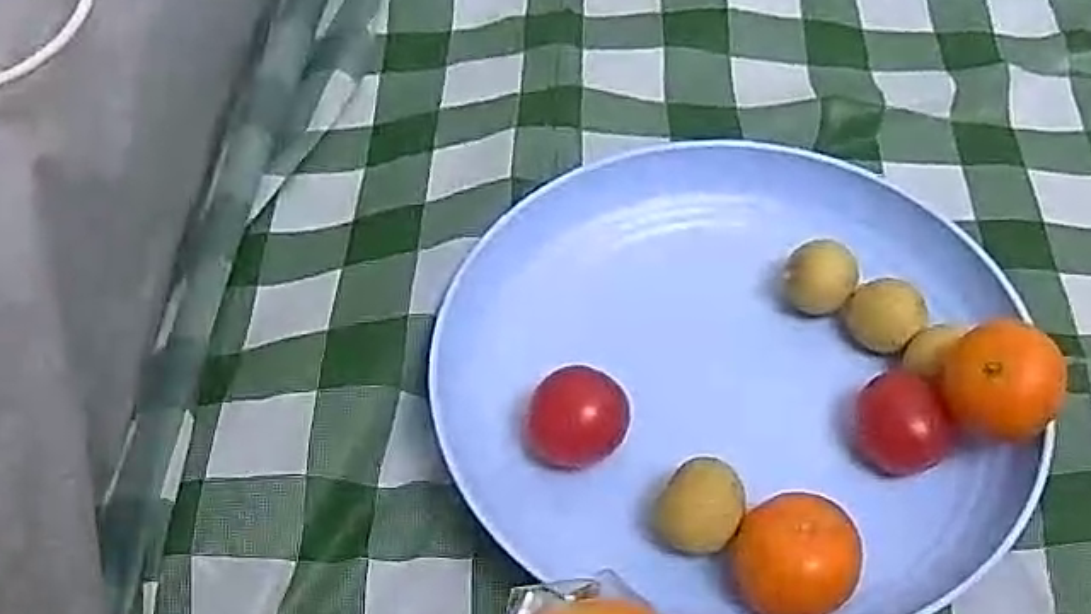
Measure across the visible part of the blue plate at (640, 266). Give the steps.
Physical size ≈ 19.7 cm
Edge pixels: (457, 274), (1031, 512)
Size in the image = √((1031 - 457)² + (512 - 274)²) = 621 px
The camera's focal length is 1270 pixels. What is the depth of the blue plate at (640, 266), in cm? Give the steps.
Depth = focal length × physical size / size in the image = 1270 × 19.7 / 621 = 40.3 cm
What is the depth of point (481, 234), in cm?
43.0
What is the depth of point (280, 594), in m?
0.360
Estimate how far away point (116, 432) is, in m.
0.368
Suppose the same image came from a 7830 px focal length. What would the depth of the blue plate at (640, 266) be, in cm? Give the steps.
Depth = focal length × physical size / size in the image = 7830 × 19.7 / 621 = 248.4 cm
